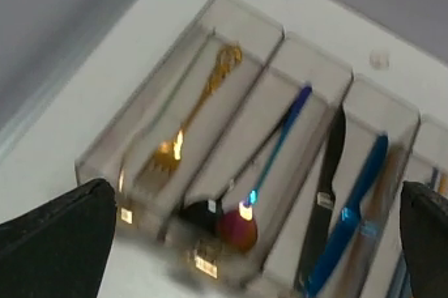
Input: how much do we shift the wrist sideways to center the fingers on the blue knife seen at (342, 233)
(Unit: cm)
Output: I'd say 6.9 cm right.
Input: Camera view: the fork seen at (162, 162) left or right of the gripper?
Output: Going by the photo, left.
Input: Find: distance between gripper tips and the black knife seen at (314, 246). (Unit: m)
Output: The fingertips are 0.334 m from the black knife seen at (314, 246).
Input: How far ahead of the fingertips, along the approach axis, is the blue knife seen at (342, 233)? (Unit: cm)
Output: Something like 15.2 cm.
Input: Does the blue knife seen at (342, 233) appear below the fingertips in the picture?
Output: Yes.
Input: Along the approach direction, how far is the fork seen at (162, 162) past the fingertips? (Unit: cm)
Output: About 19.2 cm along the axis.
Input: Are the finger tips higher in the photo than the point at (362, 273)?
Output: Yes.
